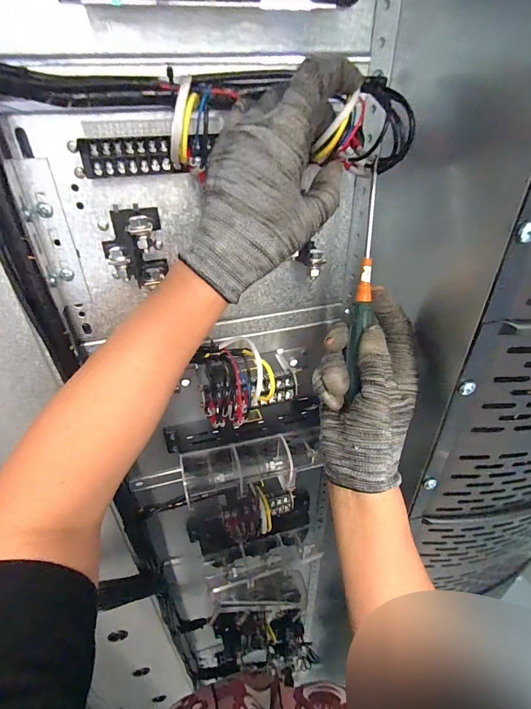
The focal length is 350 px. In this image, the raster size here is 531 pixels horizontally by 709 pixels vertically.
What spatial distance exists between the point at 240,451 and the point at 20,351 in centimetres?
23.9

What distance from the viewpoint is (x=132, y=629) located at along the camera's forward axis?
0.707 m

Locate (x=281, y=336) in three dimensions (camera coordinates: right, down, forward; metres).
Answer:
(0.017, -0.019, 0.391)

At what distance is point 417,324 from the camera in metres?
0.306

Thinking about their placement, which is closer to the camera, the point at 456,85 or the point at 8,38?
the point at 8,38

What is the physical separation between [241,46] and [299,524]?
53.9 centimetres

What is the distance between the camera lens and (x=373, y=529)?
0.909 ft

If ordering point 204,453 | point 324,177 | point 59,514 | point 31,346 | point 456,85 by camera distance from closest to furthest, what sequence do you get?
point 59,514, point 324,177, point 456,85, point 31,346, point 204,453

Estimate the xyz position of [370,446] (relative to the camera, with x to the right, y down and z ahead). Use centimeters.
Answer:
(7.9, 7.0, 26.2)

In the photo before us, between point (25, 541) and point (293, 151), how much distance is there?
29.3 centimetres

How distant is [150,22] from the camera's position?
24.1 cm

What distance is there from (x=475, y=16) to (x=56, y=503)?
1.439 feet

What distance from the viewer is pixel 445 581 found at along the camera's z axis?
0.386 metres

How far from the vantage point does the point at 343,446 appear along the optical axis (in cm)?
28.0

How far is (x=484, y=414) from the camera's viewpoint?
257 millimetres

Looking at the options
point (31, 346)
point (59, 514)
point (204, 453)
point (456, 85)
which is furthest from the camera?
point (204, 453)

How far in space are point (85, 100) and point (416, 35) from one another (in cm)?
24.6

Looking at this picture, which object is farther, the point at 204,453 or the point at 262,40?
the point at 204,453

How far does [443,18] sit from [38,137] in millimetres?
300

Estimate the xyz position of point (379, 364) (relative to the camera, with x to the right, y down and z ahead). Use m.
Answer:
(0.087, 0.009, 0.270)

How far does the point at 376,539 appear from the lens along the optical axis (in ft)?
0.910

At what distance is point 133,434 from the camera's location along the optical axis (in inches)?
9.81
